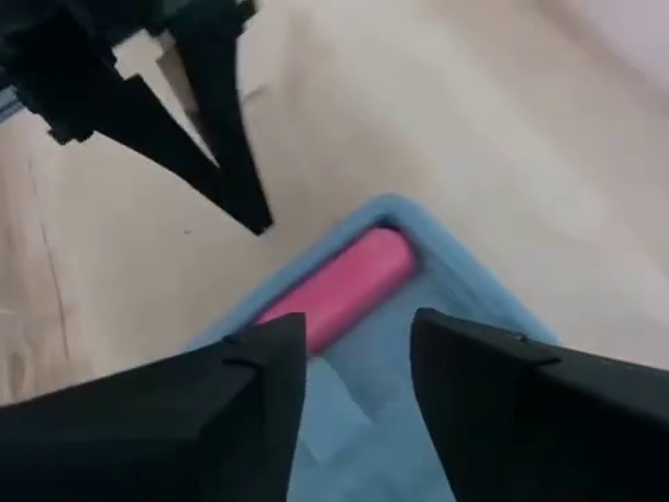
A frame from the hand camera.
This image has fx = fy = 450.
(1) Which one's further back, the screwdriver seen at [339, 290] or pixel [45, 75]?
Solution: the screwdriver seen at [339, 290]
(2) Give me the depth of pixel [213, 385].
Solution: 5.3 cm
(3) I want to know how far pixel [94, 69] is from the camera.
Solution: 12.3 cm
(4) Pixel [332, 437] or pixel [509, 142]: which one is nearer the camera?
Solution: pixel [332, 437]
(5) What is the Euclidean distance between the screwdriver seen at [339, 290] and pixel [213, 385]?
Solution: 12.3 cm
(6) How far would I have to move to get from pixel [94, 69] to pixel [509, 142] in a straight line?
Solution: 16.0 cm
(7) Is pixel [92, 230] more than 50 cm from where the picture was taken?
Solution: no
(8) What depth would a depth sensor at the camera report for pixel [591, 250]?
Solution: 17.3 cm
